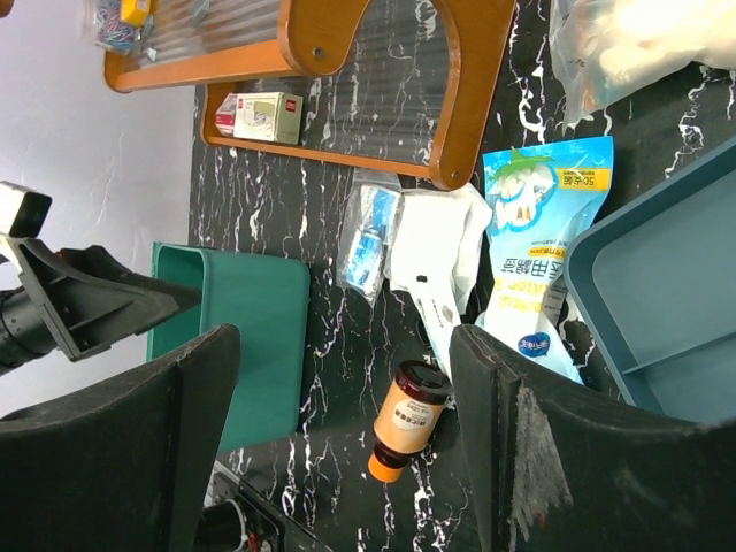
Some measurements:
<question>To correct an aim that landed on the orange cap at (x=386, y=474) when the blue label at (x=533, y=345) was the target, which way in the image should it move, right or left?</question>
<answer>right</answer>
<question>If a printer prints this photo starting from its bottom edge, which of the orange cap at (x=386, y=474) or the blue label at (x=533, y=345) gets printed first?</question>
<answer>the orange cap</answer>
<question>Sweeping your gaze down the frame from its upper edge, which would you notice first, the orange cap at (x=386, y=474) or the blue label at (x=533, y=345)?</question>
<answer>the blue label</answer>
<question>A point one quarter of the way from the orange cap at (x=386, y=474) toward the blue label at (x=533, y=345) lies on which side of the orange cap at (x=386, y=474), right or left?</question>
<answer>right</answer>
